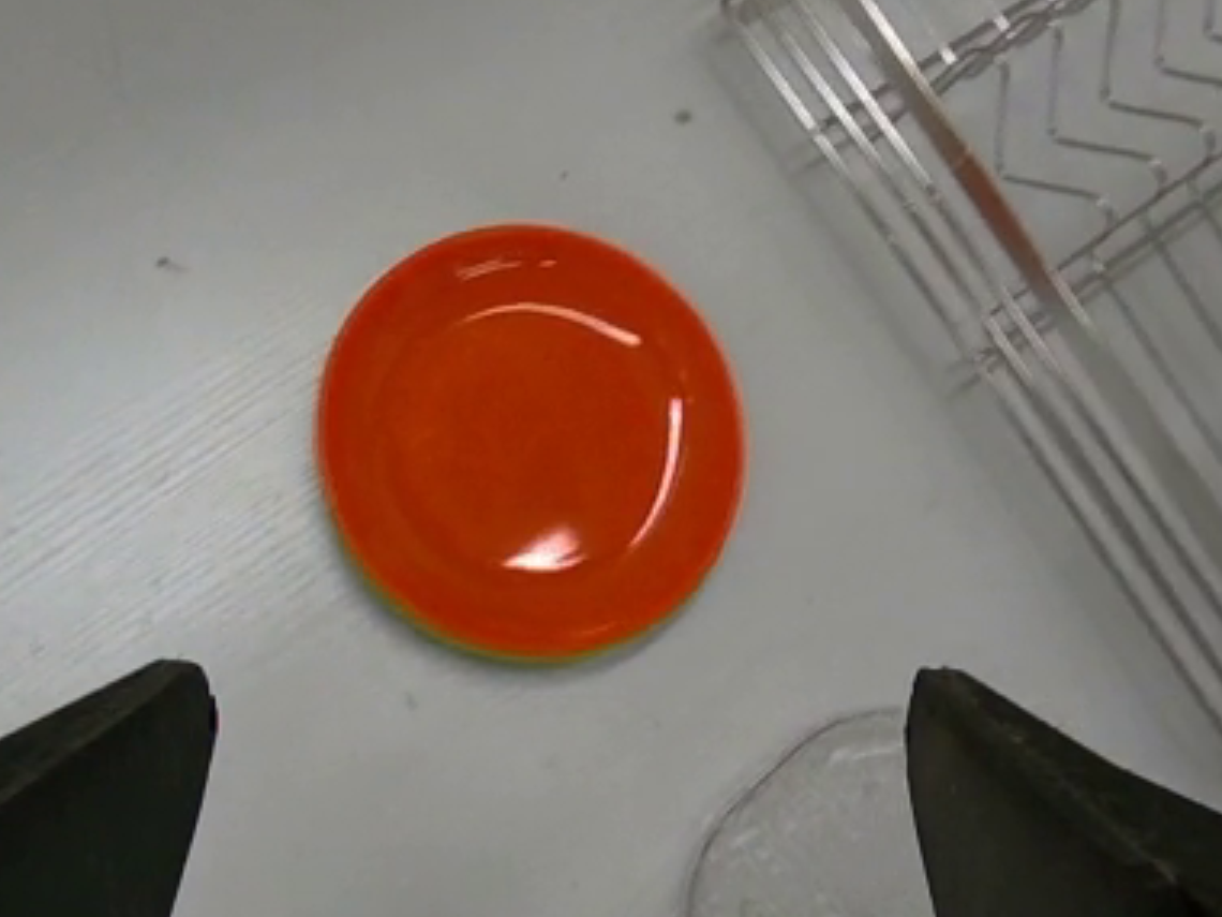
Input: Depth to the yellow-green plate, please.
Output: 0.429 m.
Input: Is the yellow-green plate's width bigger than 0.085 m? Reply YES or NO.
Output: YES.
